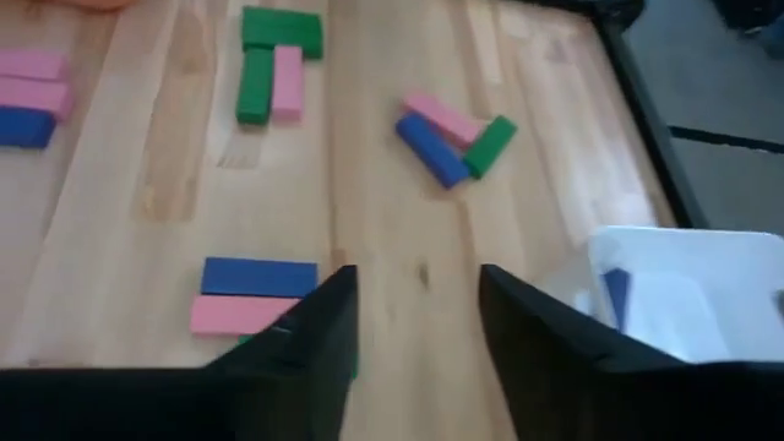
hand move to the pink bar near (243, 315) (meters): left by 0.10; down by 0.09; forward by 0.12
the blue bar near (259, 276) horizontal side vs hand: left
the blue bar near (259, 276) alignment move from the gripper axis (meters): left by 0.10; down by 0.07
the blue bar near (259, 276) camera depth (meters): 0.27
